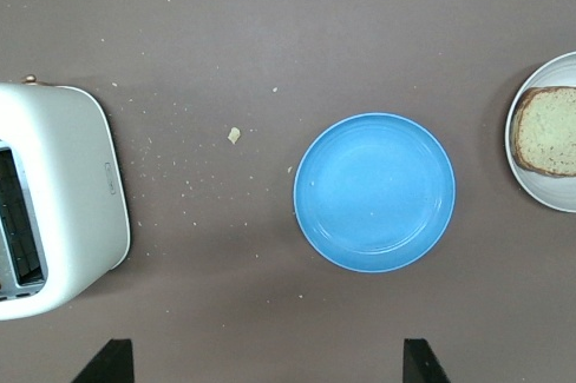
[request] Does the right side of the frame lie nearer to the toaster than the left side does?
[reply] no
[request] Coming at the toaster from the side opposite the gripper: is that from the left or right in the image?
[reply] left
